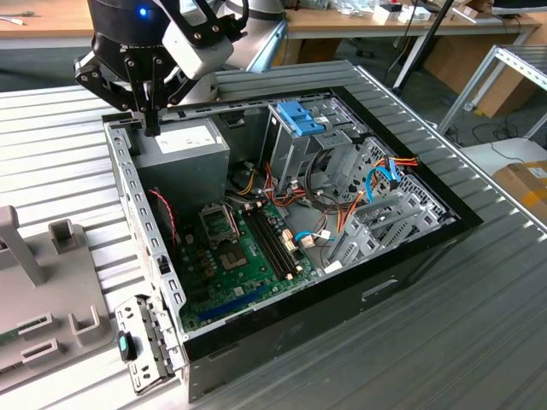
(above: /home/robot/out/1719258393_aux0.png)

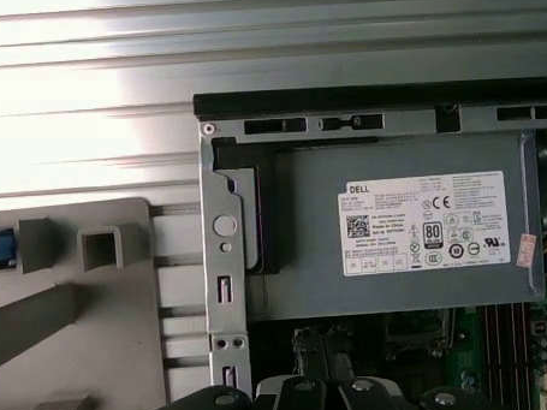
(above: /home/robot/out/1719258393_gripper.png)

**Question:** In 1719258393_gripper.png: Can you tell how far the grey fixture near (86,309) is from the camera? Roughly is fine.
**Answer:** 37cm

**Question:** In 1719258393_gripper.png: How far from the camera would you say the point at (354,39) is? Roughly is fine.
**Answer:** 37cm

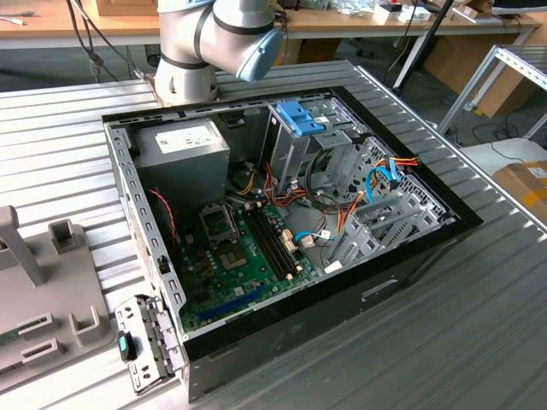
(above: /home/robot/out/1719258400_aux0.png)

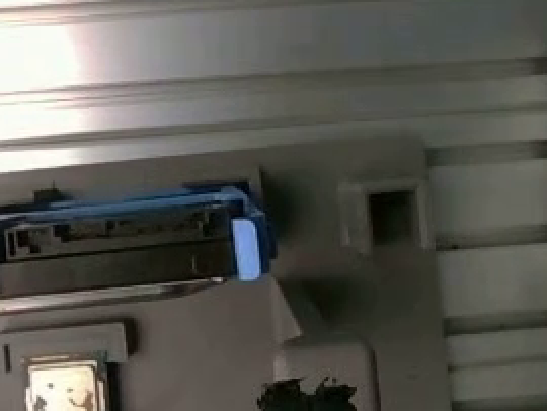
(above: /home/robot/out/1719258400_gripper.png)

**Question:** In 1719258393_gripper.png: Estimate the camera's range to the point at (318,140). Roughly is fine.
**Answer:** 21cm

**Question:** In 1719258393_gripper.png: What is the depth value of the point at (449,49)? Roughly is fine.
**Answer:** 37cm

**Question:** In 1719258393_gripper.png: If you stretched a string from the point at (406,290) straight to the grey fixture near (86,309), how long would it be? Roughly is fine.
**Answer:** 26cm

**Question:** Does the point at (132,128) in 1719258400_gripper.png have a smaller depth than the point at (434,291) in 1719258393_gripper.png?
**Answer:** no

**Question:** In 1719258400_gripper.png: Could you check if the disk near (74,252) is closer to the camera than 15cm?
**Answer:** no

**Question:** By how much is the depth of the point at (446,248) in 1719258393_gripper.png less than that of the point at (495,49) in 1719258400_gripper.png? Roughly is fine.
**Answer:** 16cm

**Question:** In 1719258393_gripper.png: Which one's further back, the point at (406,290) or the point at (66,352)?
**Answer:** the point at (66,352)

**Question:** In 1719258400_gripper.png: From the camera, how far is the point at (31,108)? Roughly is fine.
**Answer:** 37cm

